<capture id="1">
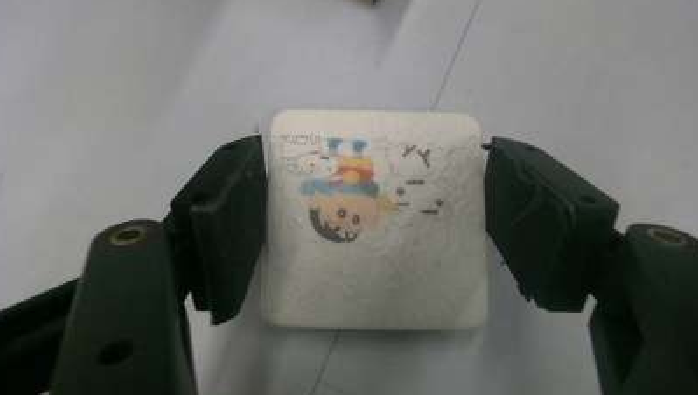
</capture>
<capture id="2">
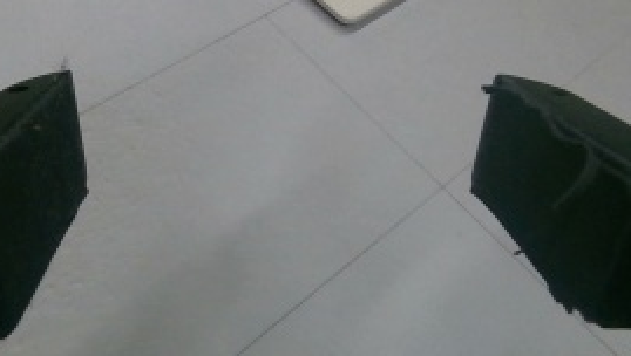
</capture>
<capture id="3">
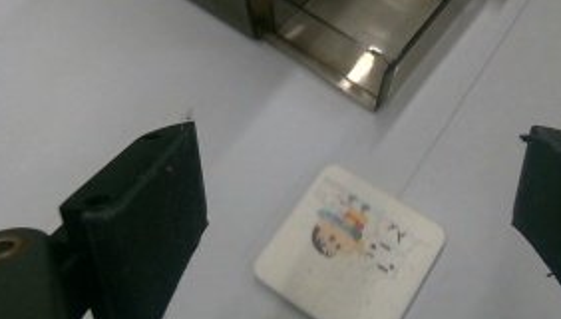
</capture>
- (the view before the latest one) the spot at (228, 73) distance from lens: 7 inches
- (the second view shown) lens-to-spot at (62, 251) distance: 6 inches
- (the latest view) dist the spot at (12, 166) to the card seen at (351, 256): 6 inches
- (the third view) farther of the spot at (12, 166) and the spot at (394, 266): the spot at (12, 166)
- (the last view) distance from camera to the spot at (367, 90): 8 inches
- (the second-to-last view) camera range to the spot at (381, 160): 7 inches
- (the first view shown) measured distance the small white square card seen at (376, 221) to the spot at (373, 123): 1 inch
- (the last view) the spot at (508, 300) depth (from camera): 6 inches
